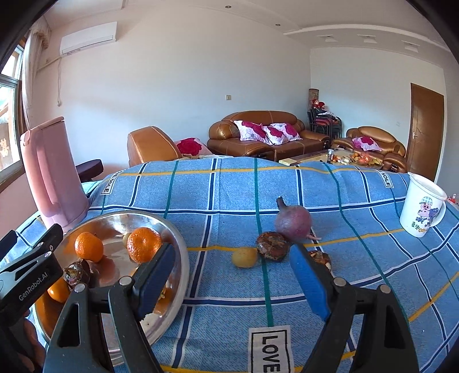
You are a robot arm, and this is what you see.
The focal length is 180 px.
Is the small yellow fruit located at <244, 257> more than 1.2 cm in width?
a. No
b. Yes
b. Yes
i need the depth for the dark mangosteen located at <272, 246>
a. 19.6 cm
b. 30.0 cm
a. 19.6 cm
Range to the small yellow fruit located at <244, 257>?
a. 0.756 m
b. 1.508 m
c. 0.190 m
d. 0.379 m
c. 0.190 m
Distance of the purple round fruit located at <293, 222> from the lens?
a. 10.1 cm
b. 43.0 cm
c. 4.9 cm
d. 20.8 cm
d. 20.8 cm
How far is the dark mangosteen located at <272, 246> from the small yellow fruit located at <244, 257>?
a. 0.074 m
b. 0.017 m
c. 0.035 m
c. 0.035 m
